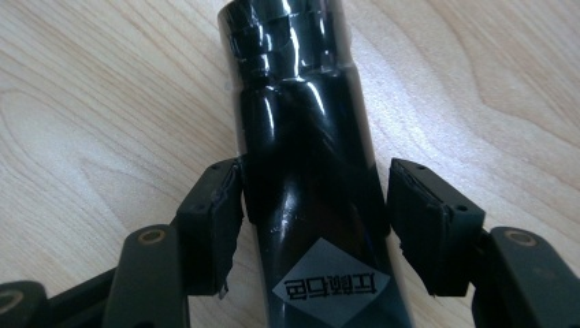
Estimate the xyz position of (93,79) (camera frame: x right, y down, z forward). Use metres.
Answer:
(-0.077, -0.033, 0.117)

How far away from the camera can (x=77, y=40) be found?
0.380 ft

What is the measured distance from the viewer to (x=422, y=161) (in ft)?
0.379

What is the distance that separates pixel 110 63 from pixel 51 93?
27 mm

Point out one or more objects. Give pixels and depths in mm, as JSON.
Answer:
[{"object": "shiny black bottle", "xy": [307, 178], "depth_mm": 76}, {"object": "grey diamond label", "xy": [333, 283], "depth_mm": 79}]

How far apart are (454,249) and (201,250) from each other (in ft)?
0.193

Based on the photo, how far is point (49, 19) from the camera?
11.5cm

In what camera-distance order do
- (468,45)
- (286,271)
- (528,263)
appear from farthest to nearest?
1. (468,45)
2. (286,271)
3. (528,263)

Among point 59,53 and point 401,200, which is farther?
point 59,53

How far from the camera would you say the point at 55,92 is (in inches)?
4.64

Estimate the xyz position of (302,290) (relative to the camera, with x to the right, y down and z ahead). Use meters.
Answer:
(0.004, 0.034, 0.080)

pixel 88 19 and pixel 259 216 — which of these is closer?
pixel 259 216

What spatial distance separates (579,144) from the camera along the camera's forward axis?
113 mm

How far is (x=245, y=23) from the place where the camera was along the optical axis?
2.93 inches

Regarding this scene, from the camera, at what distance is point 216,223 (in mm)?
71

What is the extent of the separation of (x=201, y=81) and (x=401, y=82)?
77mm

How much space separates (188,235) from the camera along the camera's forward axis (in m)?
0.069
